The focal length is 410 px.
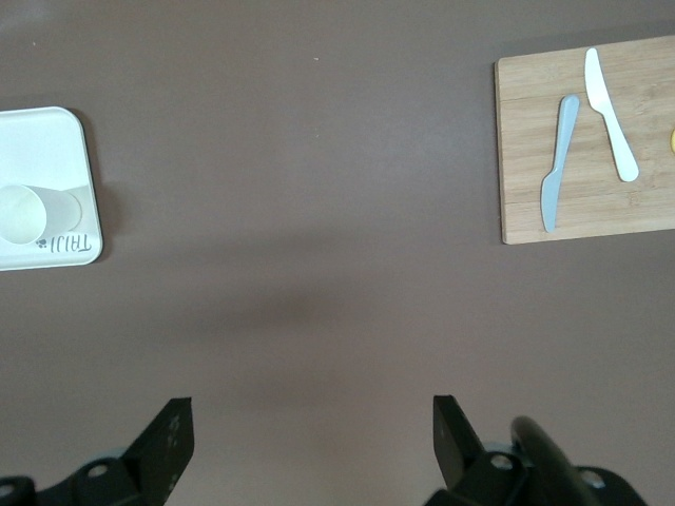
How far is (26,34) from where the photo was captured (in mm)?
547

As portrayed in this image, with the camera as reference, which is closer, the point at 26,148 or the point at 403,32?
the point at 403,32

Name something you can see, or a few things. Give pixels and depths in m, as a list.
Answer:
- tray [47,138]: 0.565 m

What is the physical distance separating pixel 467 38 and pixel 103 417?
76.8cm

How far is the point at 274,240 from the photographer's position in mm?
578

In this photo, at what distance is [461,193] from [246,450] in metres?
0.505

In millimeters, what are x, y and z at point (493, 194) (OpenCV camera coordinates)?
(209, -82, 554)

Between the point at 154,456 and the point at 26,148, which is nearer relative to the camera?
the point at 154,456

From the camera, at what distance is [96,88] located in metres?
0.555

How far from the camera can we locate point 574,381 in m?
0.591

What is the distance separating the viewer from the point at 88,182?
1.876ft

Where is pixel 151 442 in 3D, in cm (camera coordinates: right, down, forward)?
(-5.5, 5.4, 11.7)

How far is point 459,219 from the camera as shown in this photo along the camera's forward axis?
22.12 inches

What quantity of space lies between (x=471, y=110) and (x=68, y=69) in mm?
550

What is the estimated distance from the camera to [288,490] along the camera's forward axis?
64.2 cm

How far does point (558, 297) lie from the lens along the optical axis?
0.572m

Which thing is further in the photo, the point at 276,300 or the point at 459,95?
the point at 276,300

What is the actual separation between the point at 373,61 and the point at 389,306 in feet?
1.092
